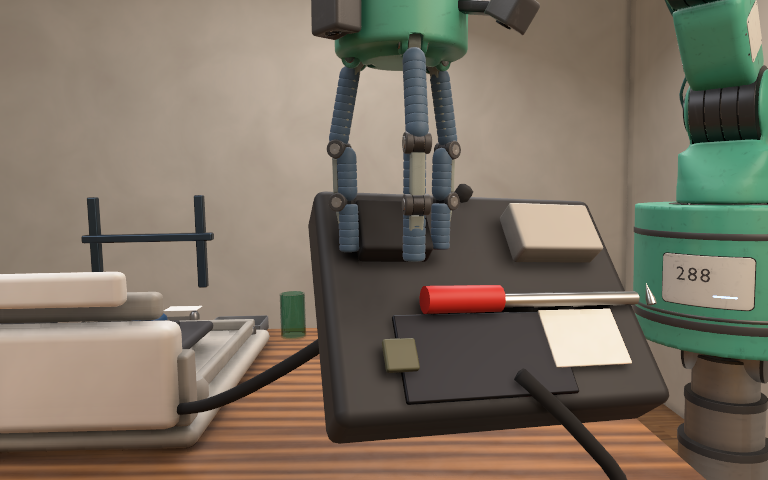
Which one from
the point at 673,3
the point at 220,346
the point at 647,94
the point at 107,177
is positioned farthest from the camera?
the point at 107,177

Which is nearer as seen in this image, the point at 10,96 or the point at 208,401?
the point at 208,401

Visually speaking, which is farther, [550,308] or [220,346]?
[220,346]

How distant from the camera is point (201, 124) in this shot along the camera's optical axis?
118.75 inches

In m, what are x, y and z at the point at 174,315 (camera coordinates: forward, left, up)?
(3.107, 1.152, -0.415)

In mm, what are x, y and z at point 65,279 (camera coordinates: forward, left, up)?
(728, 411, -51)

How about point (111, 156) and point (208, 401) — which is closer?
point (208, 401)

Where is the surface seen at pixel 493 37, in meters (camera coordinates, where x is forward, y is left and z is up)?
(3.004, -0.582, 1.077)

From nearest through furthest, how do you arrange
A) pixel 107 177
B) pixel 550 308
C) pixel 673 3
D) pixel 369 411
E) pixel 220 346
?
pixel 369 411
pixel 550 308
pixel 673 3
pixel 220 346
pixel 107 177

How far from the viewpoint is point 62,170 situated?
3024 mm

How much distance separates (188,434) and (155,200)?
99.16 inches

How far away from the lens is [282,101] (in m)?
3.01

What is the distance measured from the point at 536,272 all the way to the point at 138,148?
2.95 metres

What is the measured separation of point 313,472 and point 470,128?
2563 millimetres

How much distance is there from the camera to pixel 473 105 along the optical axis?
303.4 cm

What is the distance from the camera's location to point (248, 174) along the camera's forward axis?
9.989 feet

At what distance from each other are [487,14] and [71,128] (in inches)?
125.03

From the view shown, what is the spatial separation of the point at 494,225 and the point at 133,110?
2946 mm

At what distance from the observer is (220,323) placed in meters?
1.30

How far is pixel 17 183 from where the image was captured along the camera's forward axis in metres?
3.03

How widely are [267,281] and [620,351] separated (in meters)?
2.77

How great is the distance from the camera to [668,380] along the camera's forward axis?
269.8 centimetres

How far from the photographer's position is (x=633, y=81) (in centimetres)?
299.1
